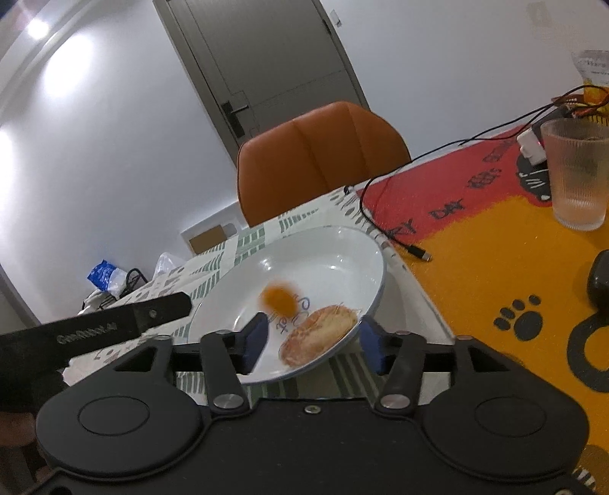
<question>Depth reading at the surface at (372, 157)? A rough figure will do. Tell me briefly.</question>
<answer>Depth: 29 inches.</answer>
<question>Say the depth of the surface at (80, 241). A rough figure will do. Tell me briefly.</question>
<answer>63 inches.</answer>
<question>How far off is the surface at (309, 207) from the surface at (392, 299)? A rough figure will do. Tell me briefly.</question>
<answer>That's roughly 12 inches.</answer>
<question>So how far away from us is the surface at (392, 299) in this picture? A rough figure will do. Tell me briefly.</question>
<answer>It's about 9 inches away.</answer>
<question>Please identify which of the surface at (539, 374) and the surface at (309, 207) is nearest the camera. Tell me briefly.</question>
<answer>It looks like the surface at (539, 374) is nearer.</answer>
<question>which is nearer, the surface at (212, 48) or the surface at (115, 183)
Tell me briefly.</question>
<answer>Going with the surface at (212, 48).</answer>
